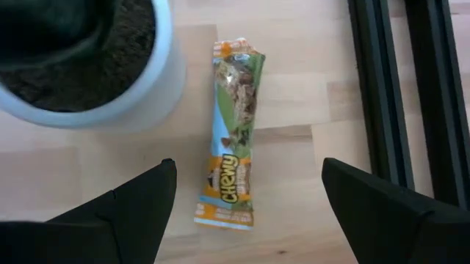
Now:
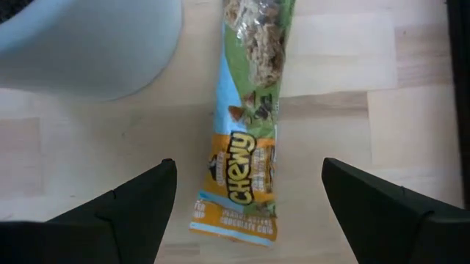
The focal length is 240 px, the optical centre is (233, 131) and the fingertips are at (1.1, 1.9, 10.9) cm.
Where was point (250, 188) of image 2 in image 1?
[235, 191]
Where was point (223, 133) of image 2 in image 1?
[217, 155]
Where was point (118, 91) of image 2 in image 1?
[141, 128]
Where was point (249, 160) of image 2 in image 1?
[234, 173]
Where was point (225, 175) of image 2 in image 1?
[218, 183]
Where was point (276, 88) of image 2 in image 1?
[251, 125]
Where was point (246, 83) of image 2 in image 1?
[232, 122]
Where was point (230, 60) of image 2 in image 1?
[221, 108]
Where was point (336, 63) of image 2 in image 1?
[290, 106]
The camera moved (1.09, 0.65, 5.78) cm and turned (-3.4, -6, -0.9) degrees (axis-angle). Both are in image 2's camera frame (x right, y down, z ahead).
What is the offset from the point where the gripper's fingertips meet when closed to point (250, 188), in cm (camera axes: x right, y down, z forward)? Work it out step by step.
Same point in image 1: (235, 191)
Lens distortion: small, but there's too little parallax to triangulate reliably
Depth by eye ≈ 11.0 cm
Right of the camera = (x − centre x) × depth ÷ focal length = (250 − 233) × 11.0 ÷ 240 = 0.8 cm
Down from the camera = (y − centre y) × depth ÷ focal length = (188 − 131) × 11.0 ÷ 240 = 2.6 cm
From the fingertips = (right, down, depth) − fingertips = (0.8, 2.6, 11.0) − (1.1, 1.9, 10.9) = (-0.3, 0.7, 0.1) cm
Is that point where the fingertips would close? yes
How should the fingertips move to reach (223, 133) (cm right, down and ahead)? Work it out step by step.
Same point in image 1: (217, 155)
Lens distortion: small
Without the rotation = (217, 155) rotated by (3.4, 6, 0.9) degrees = (242, 141)
Parallax in x = 242 − 223 = 19 px
Pixels from centre = 242 − 233 = 9 px
Depth = (focal length × move right − pixels from centre × move ahead) ÷ parallax = (240 × 1.09 − 9 × 5.78) ÷ 19 = (261.6 − 52.02) ÷ 19 = 209.58 ÷ 19 = 11.0 cm
Right of the camera = (x − centre x) × depth ÷ focal length = (223 − 233) × 11.0 ÷ 240 = -0.5 cm
Down from the camera = (y − centre y) × depth ÷ focal length = (133 − 131) × 11.0 ÷ 240 = 0.1 cm
From the fingertips = (right, down, depth) − fingertips = (-0.5, 0.1, 11.0) − (1.1, 1.9, 10.9) = (-1.6, -1.8, 0.1) cm
Is that point where the fingertips would close? maybe
